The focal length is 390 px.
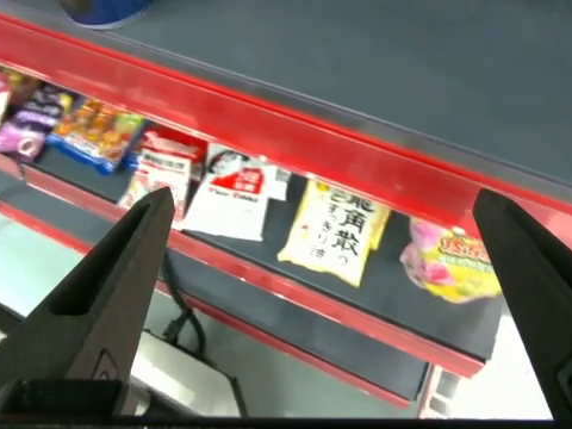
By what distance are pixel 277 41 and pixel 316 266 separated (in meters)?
0.403

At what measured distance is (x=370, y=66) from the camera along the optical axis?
23.5 cm

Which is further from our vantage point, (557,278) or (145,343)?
(145,343)

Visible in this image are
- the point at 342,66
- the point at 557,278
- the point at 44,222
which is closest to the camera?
the point at 557,278

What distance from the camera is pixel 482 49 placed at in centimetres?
23.8

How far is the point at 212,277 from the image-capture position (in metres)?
1.050

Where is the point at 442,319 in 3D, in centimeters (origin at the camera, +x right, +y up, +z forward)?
(23.4, -15.9, 58.2)

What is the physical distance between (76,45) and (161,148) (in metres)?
0.428

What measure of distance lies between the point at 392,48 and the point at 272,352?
0.927m

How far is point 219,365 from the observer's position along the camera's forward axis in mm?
1040

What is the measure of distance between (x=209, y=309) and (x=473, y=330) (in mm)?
665

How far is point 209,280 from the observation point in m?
1.045

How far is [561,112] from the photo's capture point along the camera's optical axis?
213 mm

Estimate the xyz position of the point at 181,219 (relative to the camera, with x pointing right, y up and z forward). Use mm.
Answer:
(-180, -10, 665)

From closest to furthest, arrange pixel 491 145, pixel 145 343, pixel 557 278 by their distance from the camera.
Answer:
1. pixel 557 278
2. pixel 491 145
3. pixel 145 343

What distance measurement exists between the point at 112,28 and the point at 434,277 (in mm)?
482

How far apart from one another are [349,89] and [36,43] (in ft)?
0.738

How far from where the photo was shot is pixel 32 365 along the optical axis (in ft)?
0.218

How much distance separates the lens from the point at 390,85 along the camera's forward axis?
0.227 m

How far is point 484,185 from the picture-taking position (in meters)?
0.206

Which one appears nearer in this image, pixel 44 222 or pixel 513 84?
pixel 513 84

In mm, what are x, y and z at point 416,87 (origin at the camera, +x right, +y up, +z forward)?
(75, 74, 225)

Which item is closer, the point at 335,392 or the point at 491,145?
the point at 491,145
